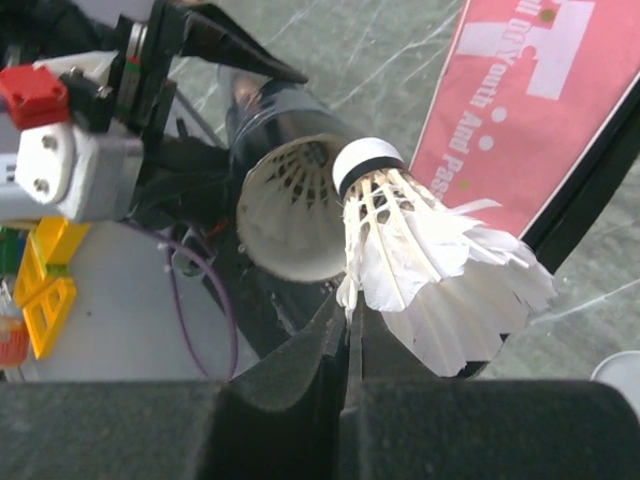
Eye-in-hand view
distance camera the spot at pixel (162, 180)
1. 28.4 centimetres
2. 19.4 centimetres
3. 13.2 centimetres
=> 1. 28.4 centimetres
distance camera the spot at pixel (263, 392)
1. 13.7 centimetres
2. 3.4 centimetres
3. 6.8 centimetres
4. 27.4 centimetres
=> 3. 6.8 centimetres
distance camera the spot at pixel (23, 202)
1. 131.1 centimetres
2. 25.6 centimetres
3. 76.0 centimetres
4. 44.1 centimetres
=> 4. 44.1 centimetres
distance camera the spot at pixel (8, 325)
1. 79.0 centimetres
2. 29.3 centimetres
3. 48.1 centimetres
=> 1. 79.0 centimetres
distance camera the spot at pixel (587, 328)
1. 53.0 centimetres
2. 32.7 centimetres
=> 2. 32.7 centimetres
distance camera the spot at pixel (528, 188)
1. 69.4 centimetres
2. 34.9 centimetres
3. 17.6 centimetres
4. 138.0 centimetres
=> 2. 34.9 centimetres
